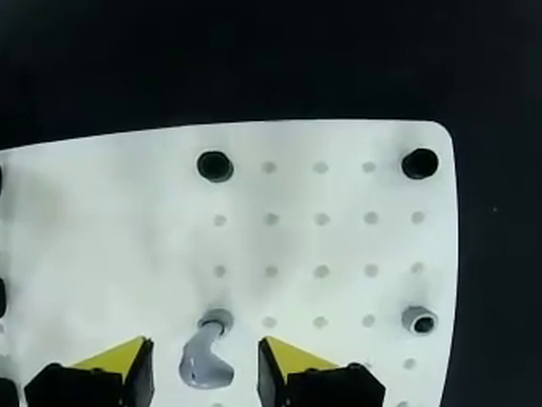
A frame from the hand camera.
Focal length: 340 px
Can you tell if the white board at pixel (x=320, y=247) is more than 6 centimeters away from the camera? Yes
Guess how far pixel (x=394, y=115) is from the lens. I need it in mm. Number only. 137
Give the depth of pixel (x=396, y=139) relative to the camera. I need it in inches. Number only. 5.2
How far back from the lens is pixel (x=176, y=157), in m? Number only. 0.135
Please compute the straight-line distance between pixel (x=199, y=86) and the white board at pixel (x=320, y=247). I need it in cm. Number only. 8.6
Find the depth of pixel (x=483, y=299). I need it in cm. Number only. 12.8
